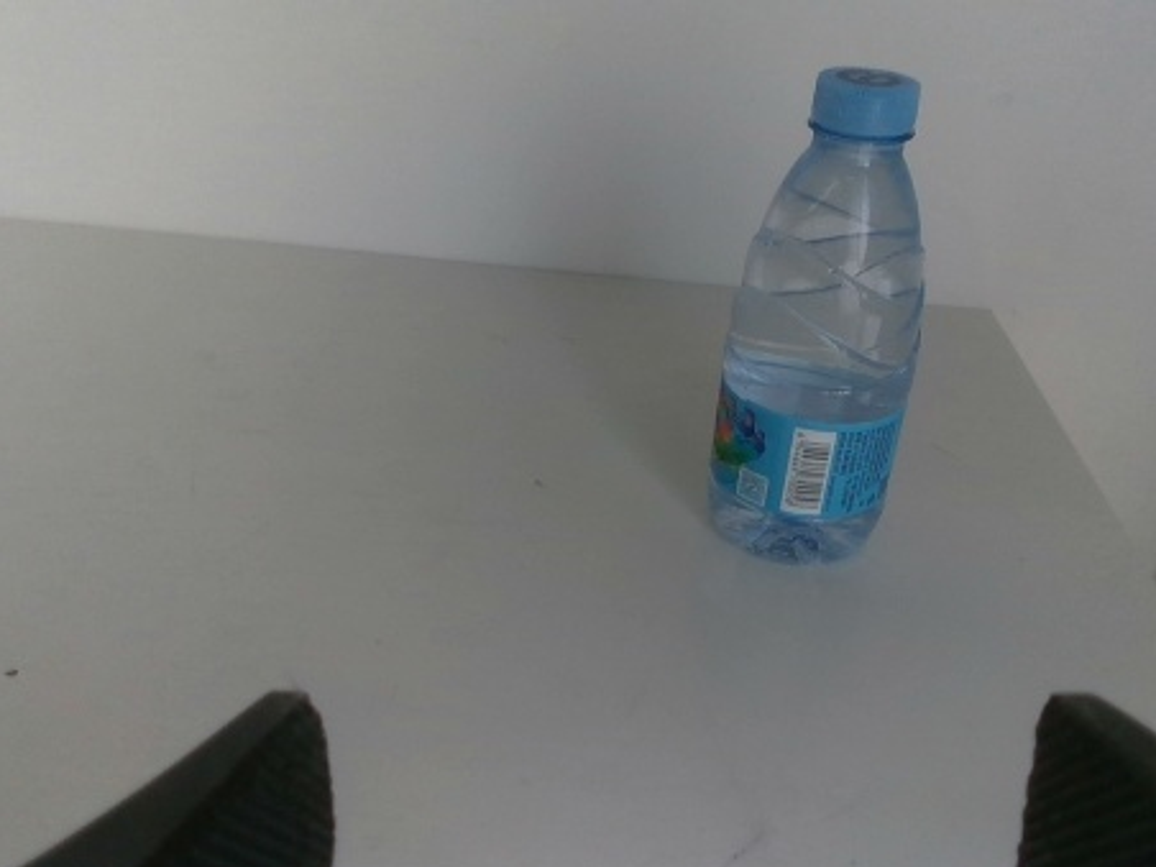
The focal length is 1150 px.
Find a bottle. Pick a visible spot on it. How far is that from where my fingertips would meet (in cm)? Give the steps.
Where the fingertips would meet: at (687, 766), depth: about 11.9 cm
Bottle: at (832, 292), depth: about 37.2 cm
Forward = object depth - fingertip depth = 37.2 - 11.9 = 25.3 cm
Right of the fingertips: about 6.1 cm
Down from the fingertips: about -8.5 cm
Distance = sqrt(forward^2 + right^2 + down^2) = sqrt(25.3^2 + 6.1^2 + (-8.5)^2) = 27.4 cm
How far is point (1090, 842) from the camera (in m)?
0.104
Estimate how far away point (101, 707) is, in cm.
33.2
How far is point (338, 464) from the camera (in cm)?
45.2
